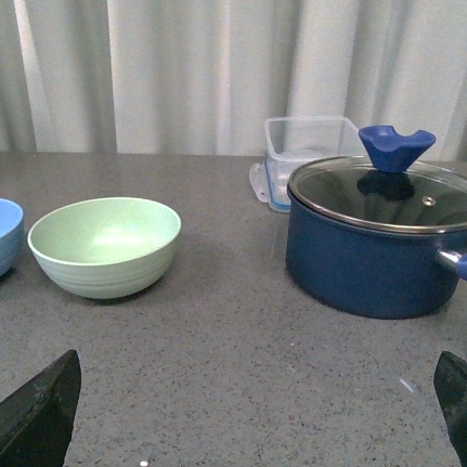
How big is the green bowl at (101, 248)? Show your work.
Real size ≈ 12.4 cm
Edge pixels: (30, 248), (176, 248)
Size in pixels = 176 − 30 = 146 px
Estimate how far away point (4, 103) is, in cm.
76.6
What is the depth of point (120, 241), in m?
0.456
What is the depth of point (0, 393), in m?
0.297
